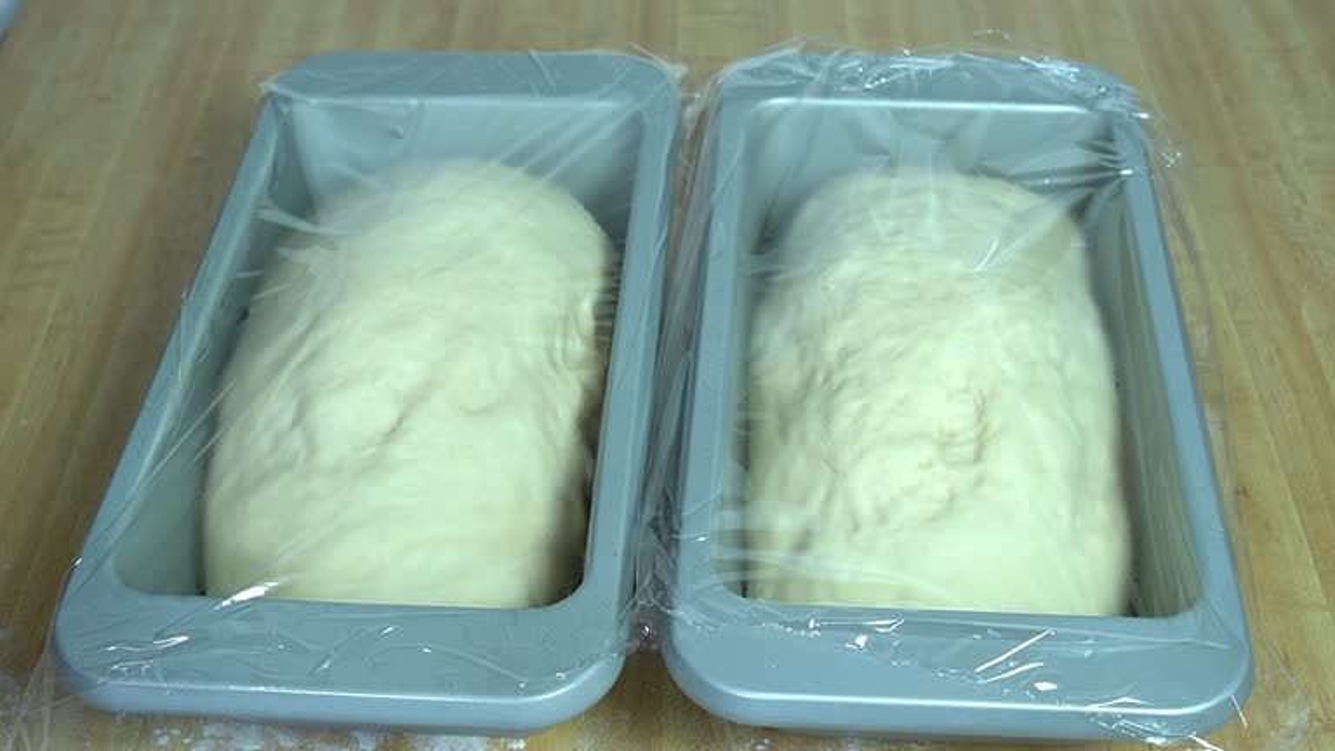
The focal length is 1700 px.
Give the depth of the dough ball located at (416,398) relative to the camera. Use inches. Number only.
18.8
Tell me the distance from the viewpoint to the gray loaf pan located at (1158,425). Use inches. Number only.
18.8
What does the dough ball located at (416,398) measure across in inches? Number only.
4.3
